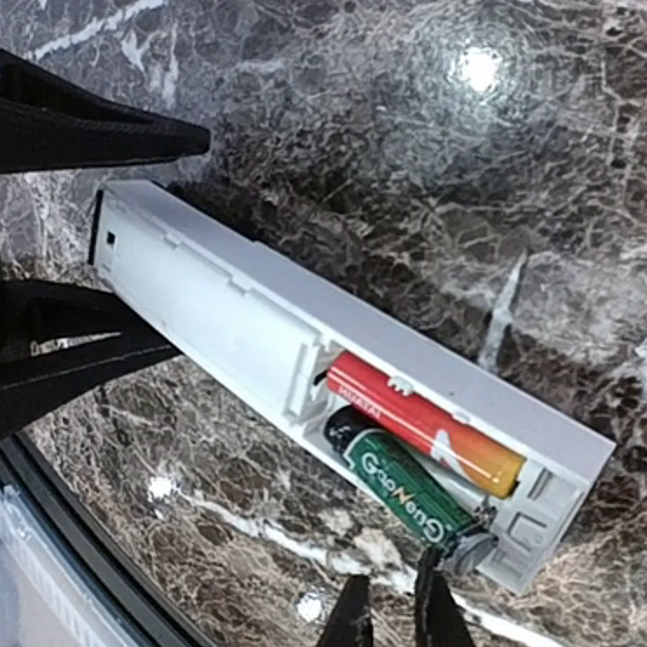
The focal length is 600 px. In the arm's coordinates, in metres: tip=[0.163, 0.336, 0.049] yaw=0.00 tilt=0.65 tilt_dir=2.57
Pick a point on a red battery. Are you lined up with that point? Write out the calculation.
Red battery: at (414, 419)
Where the gripper would land if lowered straight down: (489, 509)
Offset right in the image ≈ -0.007 m
Offset up in the image ≈ 0.027 m
Image right, in the arm's axes = (cos(yaw), sin(yaw)) = (cos(0.00), sin(0.00)) = (1.000, 0.000)
Image up, in the arm's axes = (-sin(yaw), cos(yaw)) = (0.000, 1.000)
Move = offset right * image right + offset up * image up = -0.007 * (1.000, 0.000) + 0.027 * (0.000, 1.000) = (-0.007, 0.027) m
Target = tip + move = (0.163, 0.336) + (-0.007, 0.027) = (0.156, 0.363) m
Length of the move = sqrt((-0.007)^2 + 0.027^2) = 0.028 m
Lined up (within 0.02 m)? 0.028 >= 0.02, so no
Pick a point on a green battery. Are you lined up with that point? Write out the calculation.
Green battery: at (379, 459)
Where the gripper would land if lowered straight down: (489, 509)
Offset right in the image ≈ -0.013 m
Offset up in the image ≈ 0.018 m
Image right, in the arm's axes = (cos(yaw), sin(yaw)) = (cos(0.00), sin(0.00)) = (1.000, 0.000)
Image up, in the arm's axes = (-sin(yaw), cos(yaw)) = (0.000, 1.000)
Move = offset right * image right + offset up * image up = -0.013 * (1.000, 0.000) + 0.018 * (0.000, 1.000) = (-0.013, 0.018) m
Target = tip + move = (0.163, 0.336) + (-0.013, 0.018) = (0.150, 0.354) m
Length of the move = sqrt((-0.013)^2 + 0.018^2) = 0.022 m
Lined up (within 0.02 m)? 0.022 >= 0.02, so no
